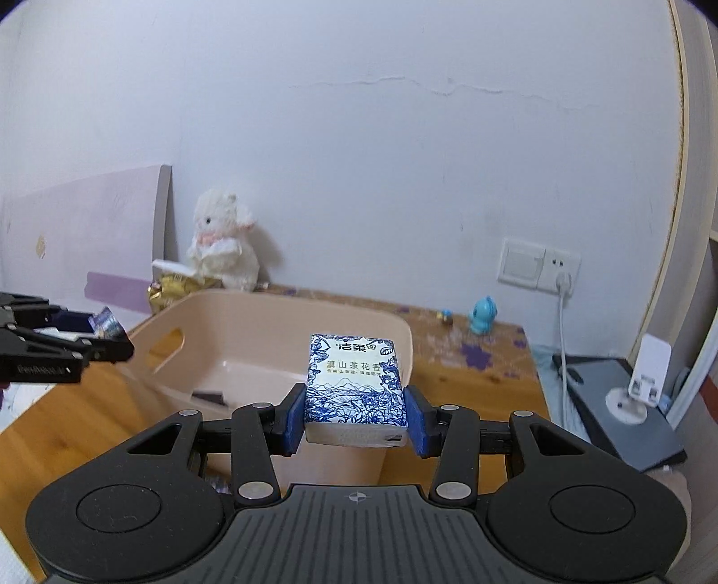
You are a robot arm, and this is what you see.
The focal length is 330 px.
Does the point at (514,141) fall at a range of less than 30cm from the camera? No
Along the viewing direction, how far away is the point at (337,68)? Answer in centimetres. 52.0cm
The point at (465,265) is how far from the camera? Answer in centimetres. 63.6cm
